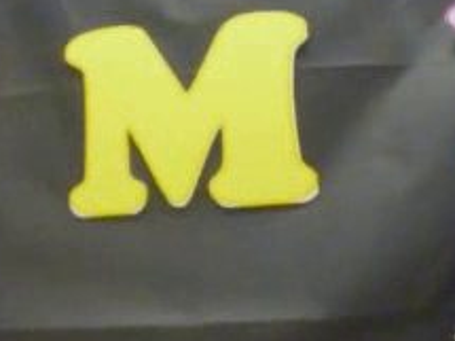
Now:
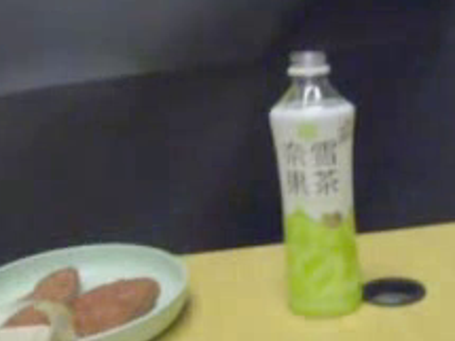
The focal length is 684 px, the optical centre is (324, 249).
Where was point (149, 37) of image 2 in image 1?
[339, 283]
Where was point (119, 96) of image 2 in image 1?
[311, 332]
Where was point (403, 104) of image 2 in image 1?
out of view
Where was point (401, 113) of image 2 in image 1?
out of view
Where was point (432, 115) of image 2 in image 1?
out of view
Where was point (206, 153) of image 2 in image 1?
out of view
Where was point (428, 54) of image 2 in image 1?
out of view
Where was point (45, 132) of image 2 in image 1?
out of view
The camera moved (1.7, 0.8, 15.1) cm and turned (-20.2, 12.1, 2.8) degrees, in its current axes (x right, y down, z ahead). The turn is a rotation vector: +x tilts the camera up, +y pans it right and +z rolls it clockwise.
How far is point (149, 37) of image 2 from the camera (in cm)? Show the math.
Match in image 1: (339, 283)
Lens distortion: too large to triangulate
Estimated depth ~ 68.2 cm
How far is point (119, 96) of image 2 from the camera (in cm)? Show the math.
Match in image 1: (311, 332)
Lens distortion: too large to triangulate
Estimated depth ~ 69.7 cm
